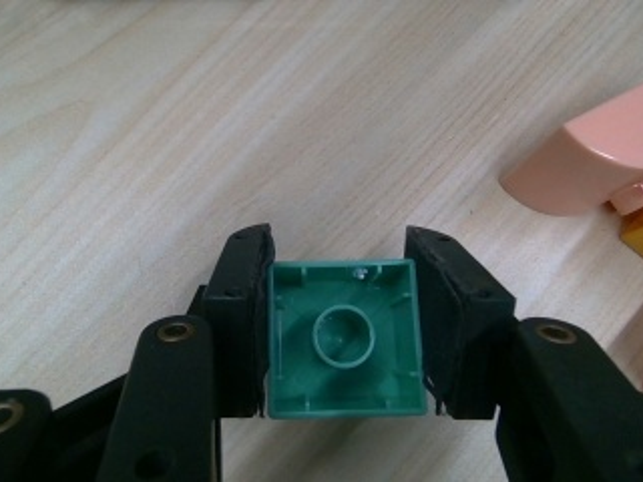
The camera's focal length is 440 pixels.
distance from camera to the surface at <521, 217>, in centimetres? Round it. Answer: 12
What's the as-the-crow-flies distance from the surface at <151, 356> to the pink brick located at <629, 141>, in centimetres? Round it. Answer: 10
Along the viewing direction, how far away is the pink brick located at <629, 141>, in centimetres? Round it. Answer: 10
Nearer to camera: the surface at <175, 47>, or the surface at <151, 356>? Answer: surface at <151, 356>
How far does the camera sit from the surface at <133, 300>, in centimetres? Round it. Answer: 11
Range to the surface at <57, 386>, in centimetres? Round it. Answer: 11
